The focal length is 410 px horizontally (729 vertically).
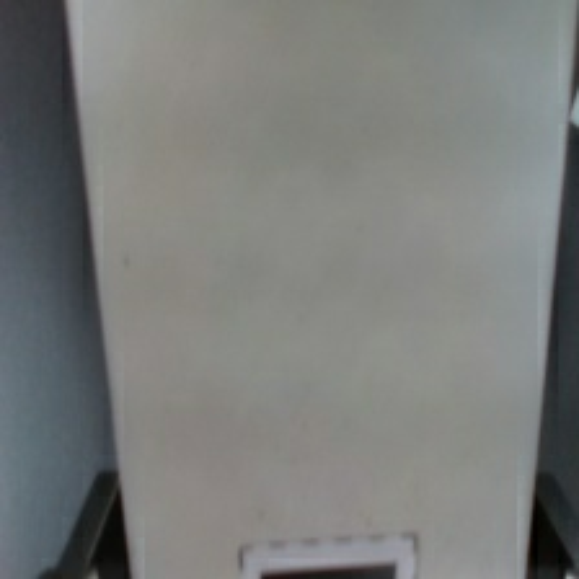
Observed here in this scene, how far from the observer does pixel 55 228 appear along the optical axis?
8.3cm

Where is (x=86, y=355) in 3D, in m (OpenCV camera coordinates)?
(-0.044, 0.008, 0.087)

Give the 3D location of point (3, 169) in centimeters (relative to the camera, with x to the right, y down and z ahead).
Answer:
(-5.7, -1.3, 8.0)

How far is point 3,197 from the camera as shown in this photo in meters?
0.08

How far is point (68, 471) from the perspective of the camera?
0.301ft

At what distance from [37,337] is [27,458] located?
17 millimetres

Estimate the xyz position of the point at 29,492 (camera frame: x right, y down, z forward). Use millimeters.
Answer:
(-59, 26, 92)

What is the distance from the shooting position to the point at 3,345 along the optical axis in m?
0.09

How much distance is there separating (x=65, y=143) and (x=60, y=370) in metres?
0.03

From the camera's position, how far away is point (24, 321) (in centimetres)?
8.5

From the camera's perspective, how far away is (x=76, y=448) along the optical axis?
91 mm

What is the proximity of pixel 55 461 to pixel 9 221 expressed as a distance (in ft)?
0.10

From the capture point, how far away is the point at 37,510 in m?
0.09

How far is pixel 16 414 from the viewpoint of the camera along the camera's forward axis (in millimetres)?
89

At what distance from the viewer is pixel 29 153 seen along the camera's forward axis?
0.263 ft

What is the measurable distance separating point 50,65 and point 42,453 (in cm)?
4.7
